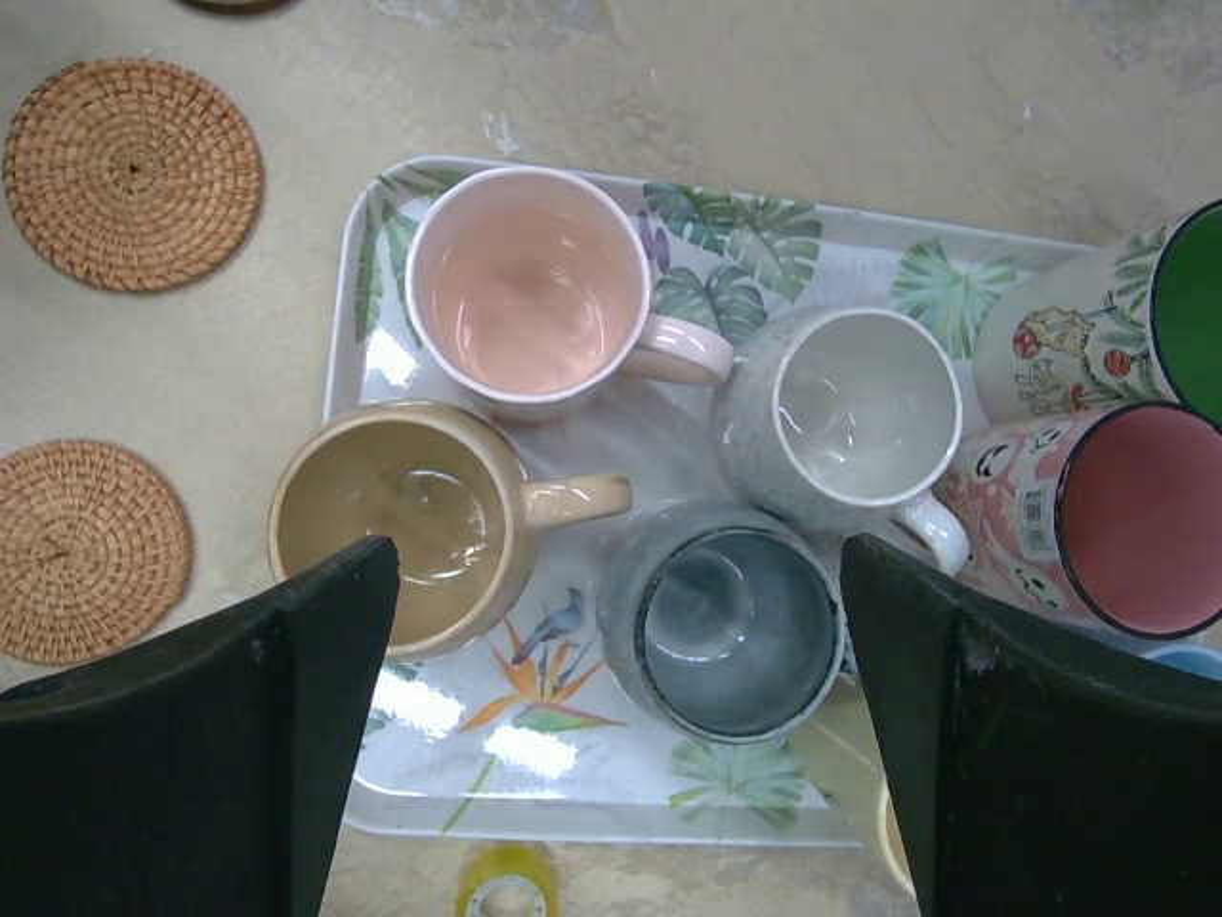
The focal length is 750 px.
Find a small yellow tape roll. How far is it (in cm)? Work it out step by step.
Pixel: (510, 868)
Edges: (461, 880), (554, 880)
Size in pixels = 554 - 461 = 93 px
Actual size ≈ 4.4 cm
Distance from the camera = focal length × actual size / size in pixels = 750 × 4.4 / 93 = 35.5 cm
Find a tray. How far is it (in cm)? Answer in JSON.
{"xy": [485, 746], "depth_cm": 34.9}
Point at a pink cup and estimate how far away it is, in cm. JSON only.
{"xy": [1089, 511], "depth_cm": 34.1}
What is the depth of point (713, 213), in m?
0.37
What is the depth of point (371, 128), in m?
0.35
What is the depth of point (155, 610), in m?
0.33
